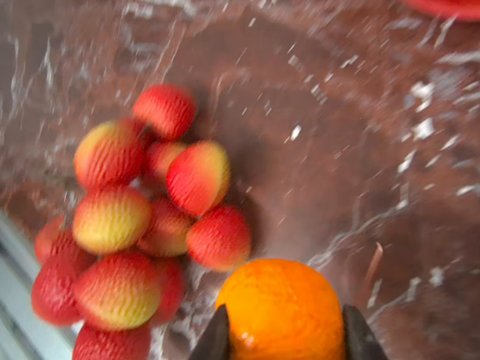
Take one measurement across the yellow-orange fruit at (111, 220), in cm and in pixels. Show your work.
Real span ~ 3.0 cm
Edge pixels: (105, 189), (118, 250)
Apparent span = sqrt((118 - 105)**2 + (250 - 189)**2) = 62 px
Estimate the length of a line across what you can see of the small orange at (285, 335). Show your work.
Real span ~ 3.0 cm
Edge pixels: (230, 335), (343, 335)
Apparent span = 343 - 230 = 113 px
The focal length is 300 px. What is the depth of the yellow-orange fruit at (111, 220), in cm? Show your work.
Distance = focal length * real span / apparent span = 300 * 3.0 / 62 = 14.5 cm
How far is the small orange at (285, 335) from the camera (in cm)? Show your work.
Distance = focal length * real span / apparent span = 300 * 3.0 / 113 = 8.0 cm
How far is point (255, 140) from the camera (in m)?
0.220
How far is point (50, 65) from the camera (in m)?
0.297
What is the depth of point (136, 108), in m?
0.202
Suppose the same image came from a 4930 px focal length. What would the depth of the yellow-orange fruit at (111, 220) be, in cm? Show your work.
Distance = focal length * real span / apparent span = 4930 * 3.0 / 62 = 238.5 cm
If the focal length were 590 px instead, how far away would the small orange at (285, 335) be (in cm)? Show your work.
Distance = focal length * real span / apparent span = 590 * 3.0 / 113 = 15.7 cm
